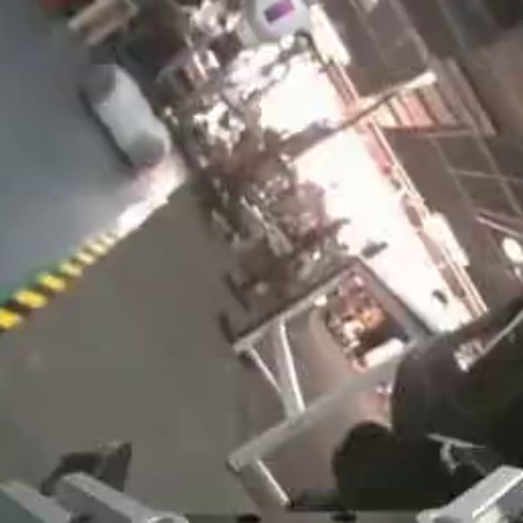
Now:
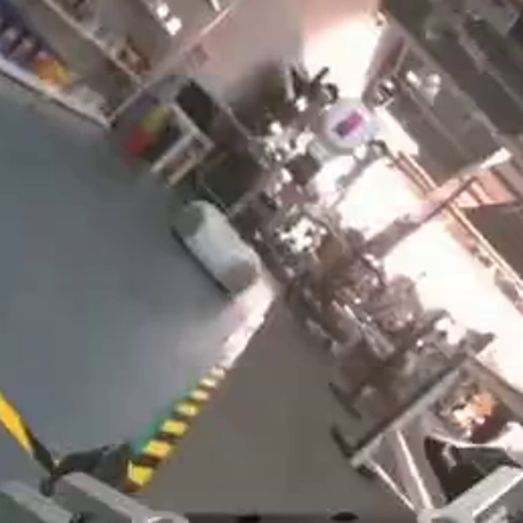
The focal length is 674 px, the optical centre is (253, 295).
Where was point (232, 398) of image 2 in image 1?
[119, 267]
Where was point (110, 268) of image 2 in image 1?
[4, 115]
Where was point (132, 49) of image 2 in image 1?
out of view
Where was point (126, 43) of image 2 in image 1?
out of view
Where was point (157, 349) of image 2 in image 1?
[44, 206]
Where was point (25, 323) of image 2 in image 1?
out of view
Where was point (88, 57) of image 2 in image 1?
out of view
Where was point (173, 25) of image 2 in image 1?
out of view
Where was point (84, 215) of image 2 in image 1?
out of view
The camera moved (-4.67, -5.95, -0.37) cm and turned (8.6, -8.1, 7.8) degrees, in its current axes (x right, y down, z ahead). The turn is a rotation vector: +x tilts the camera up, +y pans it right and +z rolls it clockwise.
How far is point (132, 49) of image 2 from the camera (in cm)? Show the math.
In image 1: out of view, so can't triangulate
Depth by eye ≈ 392.6 cm
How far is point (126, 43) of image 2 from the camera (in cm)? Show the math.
In image 1: out of view, so can't triangulate
Depth by eye ≈ 385.4 cm
